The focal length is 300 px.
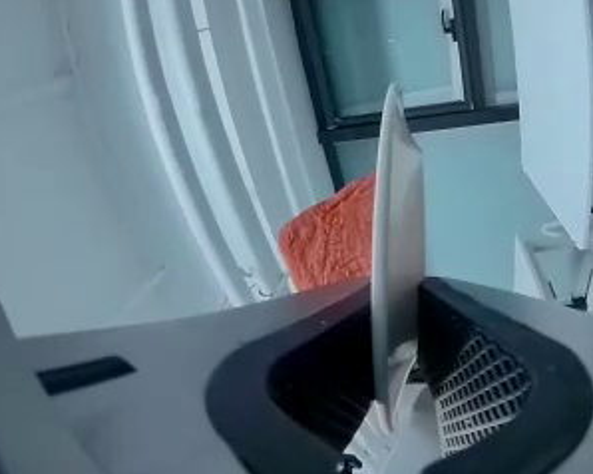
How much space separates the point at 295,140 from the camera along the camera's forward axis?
1.467 meters

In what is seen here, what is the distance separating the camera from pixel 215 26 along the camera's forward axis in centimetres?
118.7

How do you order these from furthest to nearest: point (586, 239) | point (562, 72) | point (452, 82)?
point (452, 82)
point (586, 239)
point (562, 72)

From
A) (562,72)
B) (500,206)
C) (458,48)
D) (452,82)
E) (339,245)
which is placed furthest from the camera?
(500,206)

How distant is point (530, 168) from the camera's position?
87.1 centimetres

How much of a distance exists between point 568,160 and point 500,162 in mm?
966

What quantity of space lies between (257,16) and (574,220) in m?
1.446

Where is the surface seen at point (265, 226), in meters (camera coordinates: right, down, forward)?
(-0.164, -0.056, 1.699)

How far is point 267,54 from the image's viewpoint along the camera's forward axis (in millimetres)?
1241

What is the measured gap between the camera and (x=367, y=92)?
1.463 meters

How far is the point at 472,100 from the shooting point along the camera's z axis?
1204mm

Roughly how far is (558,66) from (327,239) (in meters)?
0.782

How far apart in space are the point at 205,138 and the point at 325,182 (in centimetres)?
76.4

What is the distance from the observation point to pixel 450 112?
50.64 inches

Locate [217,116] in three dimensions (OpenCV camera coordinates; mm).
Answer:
(-359, -491, 1274)

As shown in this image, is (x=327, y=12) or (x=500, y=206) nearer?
(x=327, y=12)

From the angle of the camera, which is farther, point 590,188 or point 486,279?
point 486,279

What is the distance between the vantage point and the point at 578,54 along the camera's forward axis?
354 millimetres

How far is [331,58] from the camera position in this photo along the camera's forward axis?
141.9cm

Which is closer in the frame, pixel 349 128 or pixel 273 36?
pixel 273 36

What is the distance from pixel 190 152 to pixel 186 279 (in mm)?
1499

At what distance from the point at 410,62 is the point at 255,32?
79.0 cm

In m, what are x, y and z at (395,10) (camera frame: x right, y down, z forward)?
(0.419, -1.085, 1.132)
